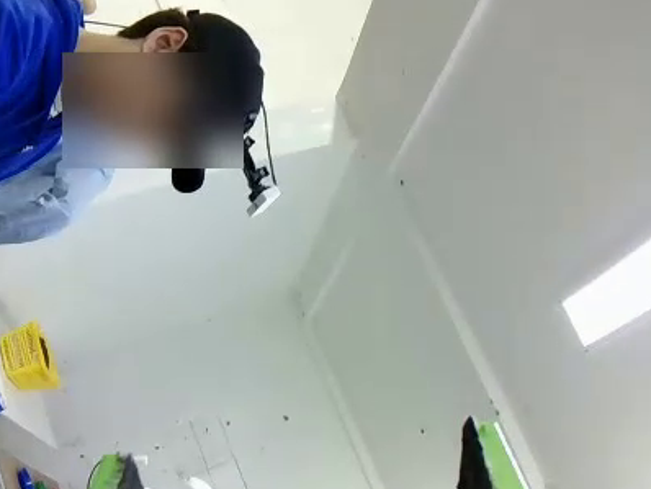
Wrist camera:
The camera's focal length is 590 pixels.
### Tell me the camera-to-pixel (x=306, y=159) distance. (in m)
Roughly 2.81 m.

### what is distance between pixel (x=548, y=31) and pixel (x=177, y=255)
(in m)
Estimated: 2.28 m.

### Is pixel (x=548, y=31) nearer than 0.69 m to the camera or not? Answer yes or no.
no

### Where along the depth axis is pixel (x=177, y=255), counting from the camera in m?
That's 3.19 m.

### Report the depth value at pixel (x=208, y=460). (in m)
Close to 3.63 m.

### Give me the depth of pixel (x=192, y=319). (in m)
Depth: 3.96 m.

